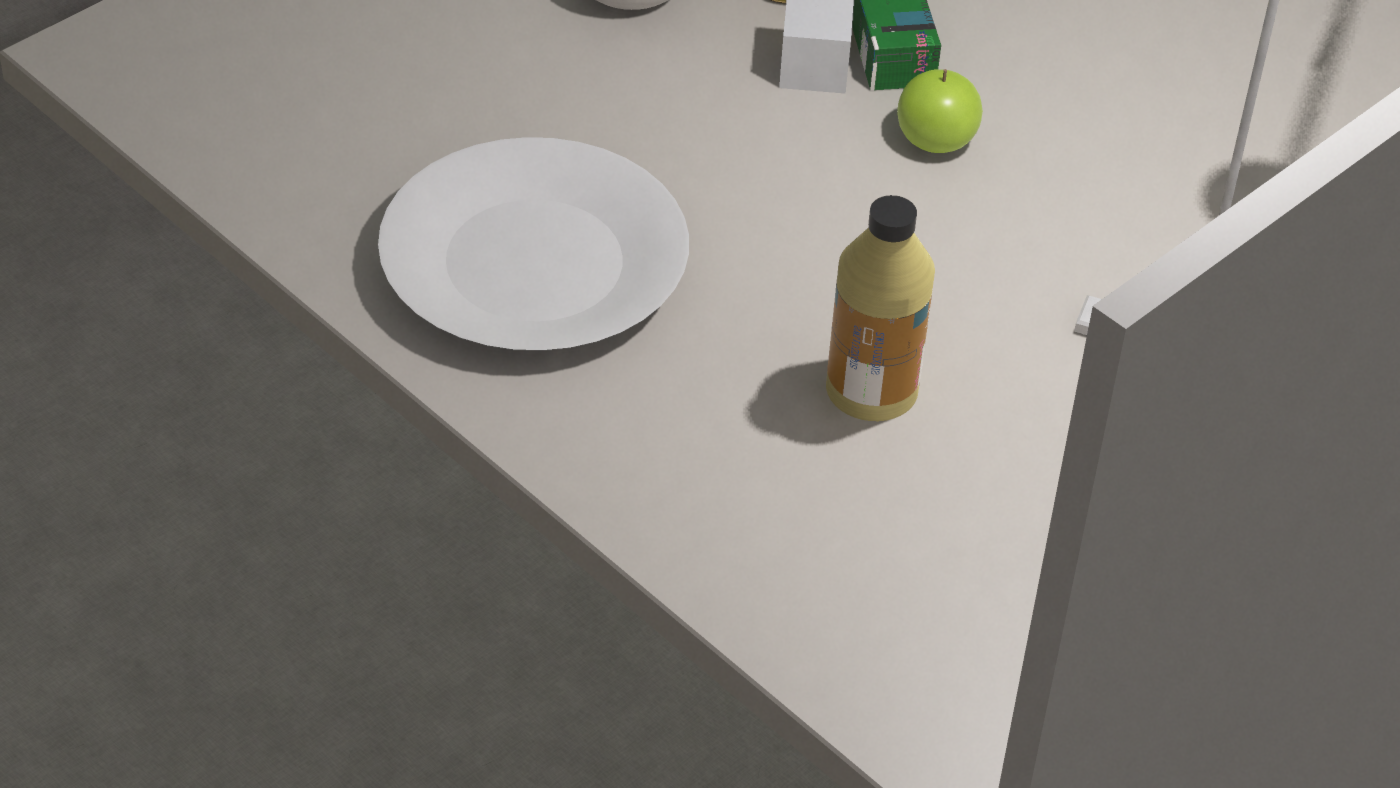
> how far away is the block seen at (816, 45) from the camera in this shot
Use m. Tell me briefly.
The z-distance from the camera to the block seen at (816, 45) is 2.11 meters.
> how far away is the plate seen at (533, 243) from the camera in this shot
Use m. Tell me briefly.
The z-distance from the camera to the plate seen at (533, 243) is 2.00 meters.
> how far away is pixel (162, 478) from the camera in this shot
Use m. Tell me briefly.
The z-distance from the camera to pixel (162, 478) is 2.99 meters.
> how far away is the bottle seen at (880, 315) from the camera in this shot
Use m. Tell me briefly.
The z-distance from the camera to the bottle seen at (880, 315) is 1.83 meters.
> how far away is pixel (1296, 151) from the camera in this shot
Use m. Tell me briefly.
The z-distance from the camera to pixel (1296, 151) is 2.11 meters.
> how far away is pixel (882, 328) from the camera in this shot
Use m. Tell me briefly.
The z-distance from the camera to pixel (882, 328) is 1.84 meters.
